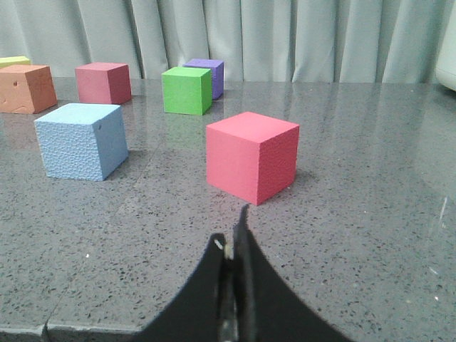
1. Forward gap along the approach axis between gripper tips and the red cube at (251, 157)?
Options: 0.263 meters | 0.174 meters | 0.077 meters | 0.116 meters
0.174 meters
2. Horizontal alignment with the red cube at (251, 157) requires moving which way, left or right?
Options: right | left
right
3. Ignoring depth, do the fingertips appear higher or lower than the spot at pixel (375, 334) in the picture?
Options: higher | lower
higher
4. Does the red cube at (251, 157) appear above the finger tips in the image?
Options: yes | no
yes
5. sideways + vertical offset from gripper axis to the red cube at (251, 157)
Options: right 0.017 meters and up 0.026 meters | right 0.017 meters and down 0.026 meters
right 0.017 meters and down 0.026 meters
